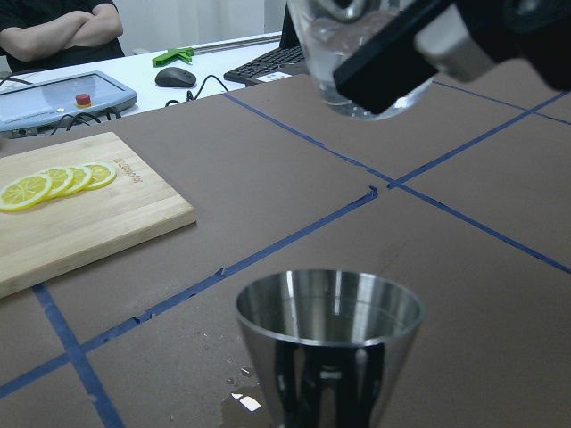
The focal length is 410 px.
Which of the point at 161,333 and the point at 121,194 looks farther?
the point at 121,194

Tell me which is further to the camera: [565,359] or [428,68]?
[565,359]

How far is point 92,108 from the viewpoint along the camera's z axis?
87.5cm

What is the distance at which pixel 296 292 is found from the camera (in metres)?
0.134

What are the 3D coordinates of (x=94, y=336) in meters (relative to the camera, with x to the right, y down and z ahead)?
(-0.150, 0.094, 0.324)

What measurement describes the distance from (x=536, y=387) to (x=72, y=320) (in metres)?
0.359

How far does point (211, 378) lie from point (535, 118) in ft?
2.322

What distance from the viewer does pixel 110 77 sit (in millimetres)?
1032

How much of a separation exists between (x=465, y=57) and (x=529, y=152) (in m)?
0.582

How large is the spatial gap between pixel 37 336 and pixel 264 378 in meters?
0.292

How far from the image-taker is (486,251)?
424 mm

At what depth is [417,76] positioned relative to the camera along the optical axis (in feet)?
0.453

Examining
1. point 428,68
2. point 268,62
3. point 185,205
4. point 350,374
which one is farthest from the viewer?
point 268,62

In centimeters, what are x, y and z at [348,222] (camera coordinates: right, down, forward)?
(6.9, 0.7, 45.7)

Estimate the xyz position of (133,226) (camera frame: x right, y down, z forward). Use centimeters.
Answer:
(-15.1, 1.0, 41.1)

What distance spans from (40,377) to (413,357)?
274 millimetres

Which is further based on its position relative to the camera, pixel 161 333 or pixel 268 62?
pixel 268 62

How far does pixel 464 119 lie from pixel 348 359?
0.708 m

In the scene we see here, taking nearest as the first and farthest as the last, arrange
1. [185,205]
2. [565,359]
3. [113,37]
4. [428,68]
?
[428,68]
[565,359]
[185,205]
[113,37]

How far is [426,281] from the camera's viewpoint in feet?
1.264

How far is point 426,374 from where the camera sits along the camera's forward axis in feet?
1.002

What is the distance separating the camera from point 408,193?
50.9cm

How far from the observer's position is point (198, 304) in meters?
0.354
